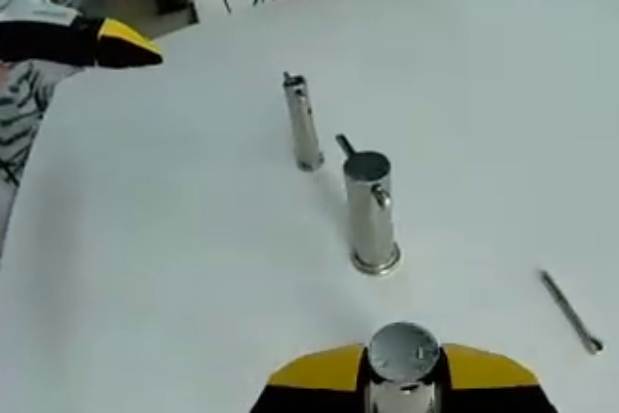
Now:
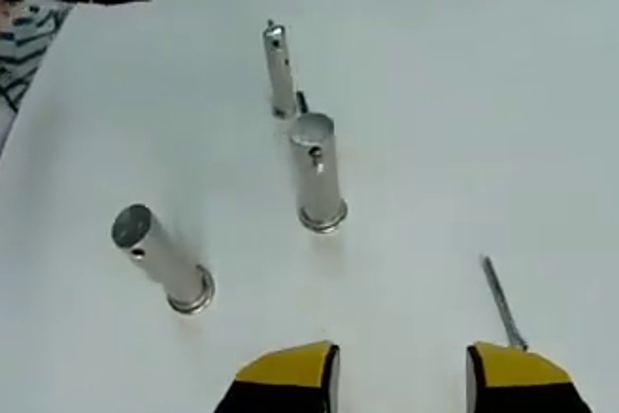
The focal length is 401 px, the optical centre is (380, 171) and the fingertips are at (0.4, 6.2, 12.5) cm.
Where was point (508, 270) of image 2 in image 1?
[567, 277]
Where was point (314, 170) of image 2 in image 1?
[376, 209]
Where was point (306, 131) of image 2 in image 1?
[361, 170]
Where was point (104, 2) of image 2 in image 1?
[111, 65]
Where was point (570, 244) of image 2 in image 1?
[613, 243]
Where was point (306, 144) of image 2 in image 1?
[365, 183]
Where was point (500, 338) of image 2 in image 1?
[571, 342]
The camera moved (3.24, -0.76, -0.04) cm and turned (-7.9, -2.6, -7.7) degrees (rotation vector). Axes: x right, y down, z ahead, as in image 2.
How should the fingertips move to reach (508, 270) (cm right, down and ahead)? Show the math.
Same point in image 1: (567, 277)
Lens distortion: too large to triangulate
Depth by eye ≈ 19.2 cm
Right of the camera ≈ 6.5 cm
Down from the camera ≈ 5.1 cm
Offset = (right, down, depth) − fingertips = (6.5, 5.1, 19.2) − (0.4, 6.2, 12.5) = (6.1, -1.1, 6.7) cm
If I closed now, would that point be between the fingertips? no
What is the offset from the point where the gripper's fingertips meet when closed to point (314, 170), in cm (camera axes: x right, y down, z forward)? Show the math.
Same point in image 1: (376, 209)
Lens distortion: small
Without the rotation = (376, 209) rotated by (7.9, 2.6, 7.7) degrees = (393, 154)
Parallax in x = 393 − 314 = 79 px
Pixels from centre = 393 − 380 = 13 px
Depth = (focal length × move right − pixels from centre × move ahead) ÷ parallax = (401 × 3.24 − 13 × (-0.04)) ÷ 79 = (1299.24 − (-0.52)) ÷ 79 = 1299.76 ÷ 79 = 16.5 cm
Right of the camera = (x − centre x) × depth ÷ focal length = (314 − 380) × 16.5 ÷ 401 = -2.7 cm
Down from the camera = (y − centre y) × depth ÷ focal length = (170 − 171) × 16.5 ÷ 401 = 0.0 cm
Offset = (right, down, depth) − fingertips = (-2.7, 0.0, 16.5) − (0.4, 6.2, 12.5) = (-3.1, -6.2, 4.0) cm
If I closed now, would that point be between the fingertips? no
